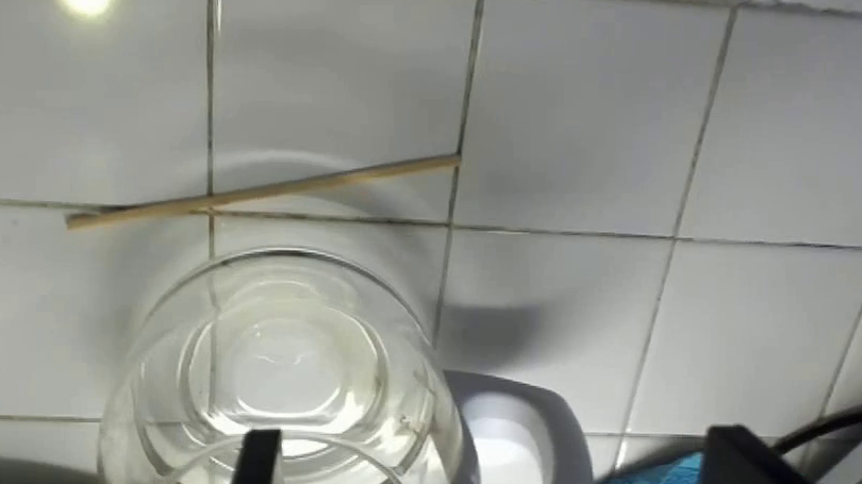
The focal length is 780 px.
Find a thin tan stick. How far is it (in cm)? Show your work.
Location: (307, 185)
Endpoints: (66, 224), (459, 160)
Apparent span = √((459 − 66)² + (224 − 160)²) = 398 px
True span ≈ 18.2 cm
Distance = focal length × true span ÷ apparent span = 780 × 18.2 ÷ 398 = 35.7 cm
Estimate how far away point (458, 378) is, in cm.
38.0
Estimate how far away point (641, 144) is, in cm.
36.0
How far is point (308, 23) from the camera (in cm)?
32.7
